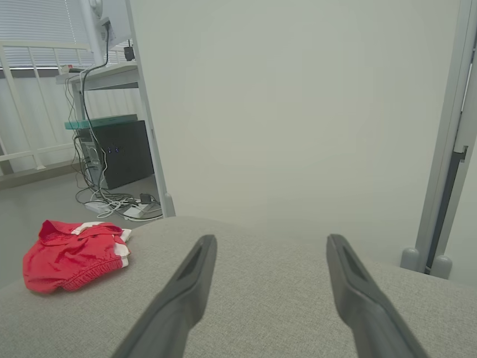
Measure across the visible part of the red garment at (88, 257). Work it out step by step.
Real size ≈ 17.4 cm
Edges: (24, 256), (129, 259)
Apparent size = √((129 - 24)² + (259 - 256)²) = 105 px
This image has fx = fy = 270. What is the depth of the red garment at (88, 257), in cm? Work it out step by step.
Distance from the camera = focal length · real size / apparent size = 270 · 17.4 / 105 = 44.7 cm
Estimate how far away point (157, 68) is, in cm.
95.9
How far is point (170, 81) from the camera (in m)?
0.95
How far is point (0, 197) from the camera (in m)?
2.21
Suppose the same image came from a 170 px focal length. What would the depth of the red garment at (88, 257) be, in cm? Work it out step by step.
Distance from the camera = focal length · real size / apparent size = 170 · 17.4 / 105 = 28.2 cm
